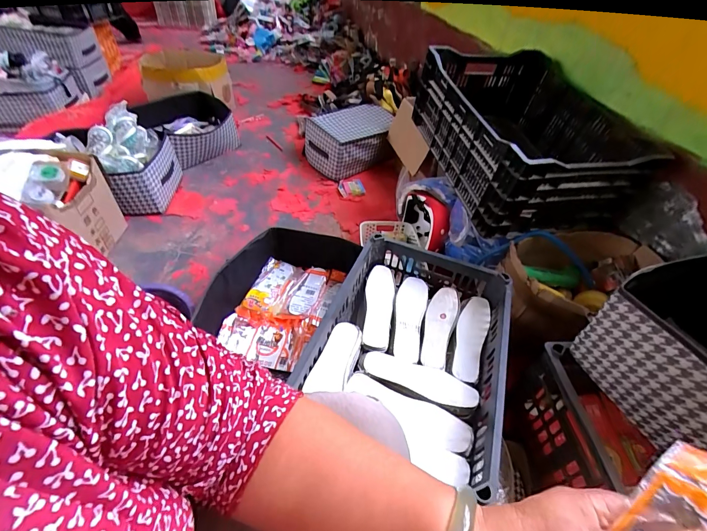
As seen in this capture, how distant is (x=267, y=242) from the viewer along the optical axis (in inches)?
39.79

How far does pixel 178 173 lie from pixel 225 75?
0.987 m

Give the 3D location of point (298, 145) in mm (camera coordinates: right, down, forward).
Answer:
(-310, -680, 1927)

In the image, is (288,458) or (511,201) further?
(511,201)

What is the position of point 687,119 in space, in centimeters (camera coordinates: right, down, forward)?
(77.4, -33.7, 78.7)

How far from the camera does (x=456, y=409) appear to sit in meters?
0.637

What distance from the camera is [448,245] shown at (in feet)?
3.421

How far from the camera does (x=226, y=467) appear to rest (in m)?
0.254

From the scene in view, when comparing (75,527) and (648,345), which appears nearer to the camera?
(75,527)

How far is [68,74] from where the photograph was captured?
195.5cm

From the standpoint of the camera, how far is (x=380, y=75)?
158.2 cm

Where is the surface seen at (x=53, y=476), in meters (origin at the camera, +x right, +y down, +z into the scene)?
(-0.137, 0.096, 0.156)

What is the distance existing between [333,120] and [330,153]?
0.141 meters

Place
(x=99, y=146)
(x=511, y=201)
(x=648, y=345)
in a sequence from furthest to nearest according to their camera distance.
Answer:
(x=99, y=146) > (x=511, y=201) > (x=648, y=345)

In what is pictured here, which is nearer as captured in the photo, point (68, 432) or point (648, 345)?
point (68, 432)

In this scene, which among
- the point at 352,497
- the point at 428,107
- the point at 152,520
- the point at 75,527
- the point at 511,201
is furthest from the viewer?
the point at 428,107

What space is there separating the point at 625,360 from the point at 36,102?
2.596 m

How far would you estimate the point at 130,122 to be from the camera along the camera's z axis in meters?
1.338

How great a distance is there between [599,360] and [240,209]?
4.250ft

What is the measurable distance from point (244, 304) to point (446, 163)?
710 millimetres

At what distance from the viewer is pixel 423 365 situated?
702mm

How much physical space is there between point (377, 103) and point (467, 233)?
0.963 metres

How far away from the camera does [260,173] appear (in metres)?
1.618
